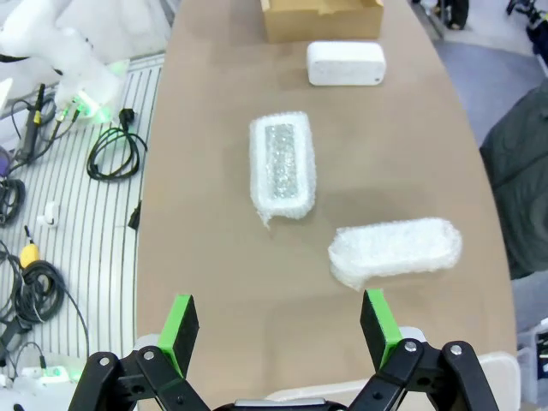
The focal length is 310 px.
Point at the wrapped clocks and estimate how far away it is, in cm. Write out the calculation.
Location: (282, 165)
Opposite edges: (281, 114), (283, 216)
Size in the image = sqrt((283 - 281)**2 + (216 - 114)**2) = 102 px
True size ~ 14.7 cm
Depth = focal length * true size / size in the image = 310 * 14.7 / 102 = 44.7 cm
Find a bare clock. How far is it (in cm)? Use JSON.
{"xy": [346, 64], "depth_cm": 48.1}
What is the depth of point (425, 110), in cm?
50.8
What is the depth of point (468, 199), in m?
0.447
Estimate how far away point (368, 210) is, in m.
0.456
